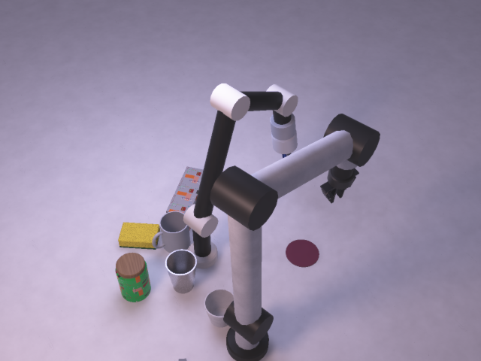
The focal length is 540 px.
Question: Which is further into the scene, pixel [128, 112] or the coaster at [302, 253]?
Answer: Pixel [128, 112].

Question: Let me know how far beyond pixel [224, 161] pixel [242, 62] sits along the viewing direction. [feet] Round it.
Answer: 3 ft.

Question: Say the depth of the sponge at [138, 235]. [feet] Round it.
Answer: 5 ft.

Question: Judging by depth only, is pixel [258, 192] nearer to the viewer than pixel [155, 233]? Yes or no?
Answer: Yes.

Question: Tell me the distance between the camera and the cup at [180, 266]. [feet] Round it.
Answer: 5 ft.

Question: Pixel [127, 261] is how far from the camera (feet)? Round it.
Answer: 5 ft.

